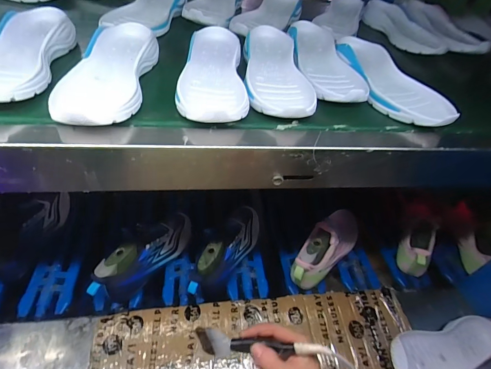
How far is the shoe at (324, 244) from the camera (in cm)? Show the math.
Edge pixels: (354, 216), (292, 280)
True span parallel to the image plane: about 20.9 cm
Span in the image = sqrt((354 - 292)^2 + (280 - 216)^2) = 89 px
Focal length: about 300 px
Depth = focal length * true span / span in the image = 300 * 20.9 / 89 = 70.4 cm
